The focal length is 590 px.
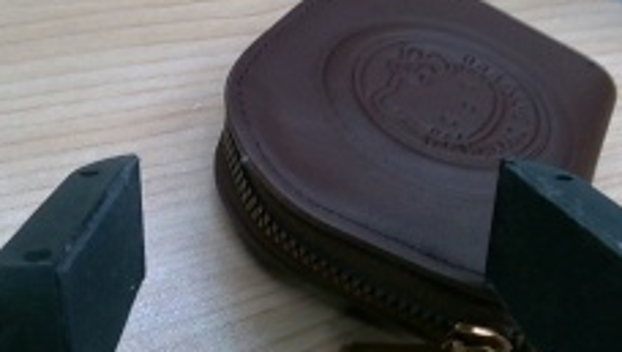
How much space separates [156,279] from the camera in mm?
136

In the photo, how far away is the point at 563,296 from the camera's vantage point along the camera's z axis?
82mm

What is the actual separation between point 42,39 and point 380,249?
12.4 cm

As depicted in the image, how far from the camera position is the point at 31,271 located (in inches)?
2.56

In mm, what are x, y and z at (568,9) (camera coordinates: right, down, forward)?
(102, -66, 242)

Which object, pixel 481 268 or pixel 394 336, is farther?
pixel 394 336

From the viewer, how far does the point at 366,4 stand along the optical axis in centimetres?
16.5

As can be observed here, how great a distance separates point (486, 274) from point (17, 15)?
6.11 inches

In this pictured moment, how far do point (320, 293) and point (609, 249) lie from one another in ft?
0.259

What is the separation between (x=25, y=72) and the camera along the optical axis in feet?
0.538

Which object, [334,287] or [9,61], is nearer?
[334,287]

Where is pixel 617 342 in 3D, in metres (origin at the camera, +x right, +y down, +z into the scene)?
(0.036, 0.020, 0.073)

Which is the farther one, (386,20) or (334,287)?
(386,20)

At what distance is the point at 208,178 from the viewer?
0.512 ft

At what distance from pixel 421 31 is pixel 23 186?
0.112m

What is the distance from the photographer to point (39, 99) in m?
0.159

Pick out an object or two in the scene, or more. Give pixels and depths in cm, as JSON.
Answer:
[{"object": "pouch", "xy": [421, 110], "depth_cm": 14.0}]

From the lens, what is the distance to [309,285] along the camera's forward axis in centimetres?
14.3
